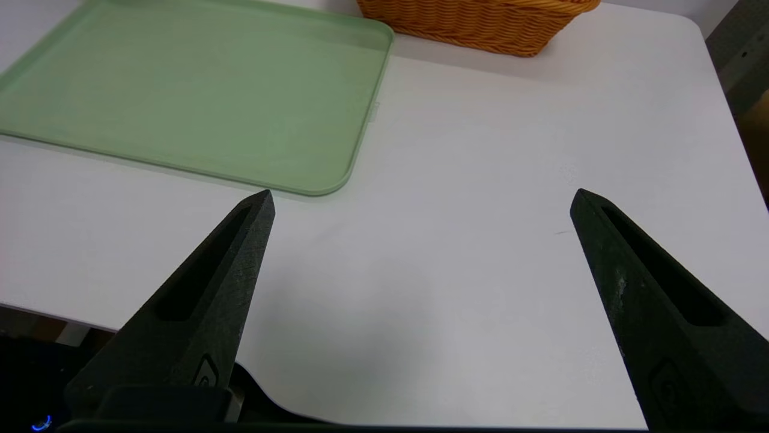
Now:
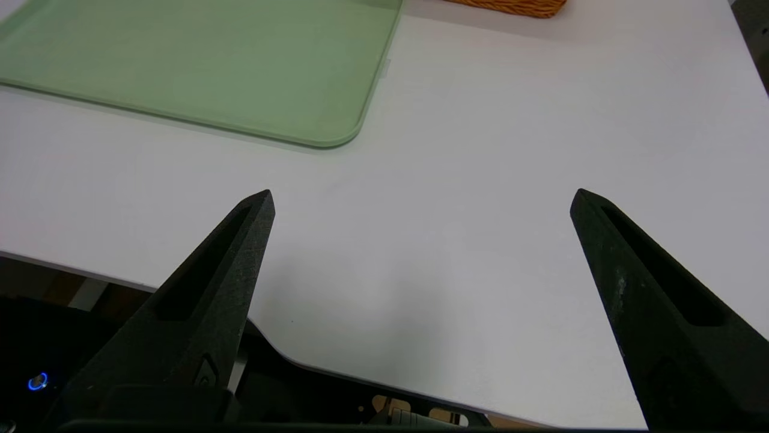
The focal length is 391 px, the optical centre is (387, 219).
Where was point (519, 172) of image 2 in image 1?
[504, 217]
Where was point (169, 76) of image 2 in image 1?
[164, 122]
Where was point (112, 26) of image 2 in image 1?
[108, 71]
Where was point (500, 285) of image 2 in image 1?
[484, 333]
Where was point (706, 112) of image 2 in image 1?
[683, 152]
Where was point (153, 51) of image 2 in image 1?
[148, 97]
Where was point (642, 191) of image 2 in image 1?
hidden
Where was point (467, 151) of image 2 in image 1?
[453, 196]
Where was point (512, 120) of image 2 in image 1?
[496, 163]
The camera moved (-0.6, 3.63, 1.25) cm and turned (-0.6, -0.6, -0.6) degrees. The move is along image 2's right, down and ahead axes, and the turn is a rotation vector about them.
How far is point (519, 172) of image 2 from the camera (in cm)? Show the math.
Same point in image 1: (504, 217)
Lens distortion: small
Without the rotation = (504, 217) rotated by (0.6, 0.6, 0.6) degrees = (509, 214)
Shift in y = 214 - 172 = 42 px
Pixels from centre = 214 - 219 = -5 px
Depth = (focal length × move down - pixels from centre × move ahead) / shift = (391 × 3.63 - (-5) × 1.25) / 42 = (1419.33 - (-6.25)) / 42 = 1425.58 / 42 = 33.9 cm
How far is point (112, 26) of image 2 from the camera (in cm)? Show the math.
Same point in image 1: (108, 71)
Lens distortion: small
Without the rotation = (108, 71) rotated by (0.6, 0.6, 0.6) degrees = (115, 65)
Shift in y = 65 - 26 = 39 px
Pixels from centre = 65 - 219 = -154 px
Depth = (focal length × move down - pixels from centre × move ahead) / shift = (391 × 3.63 - (-154) × 1.25) / 39 = (1419.33 - (-192.5)) / 39 = 1611.83 / 39 = 41.3 cm
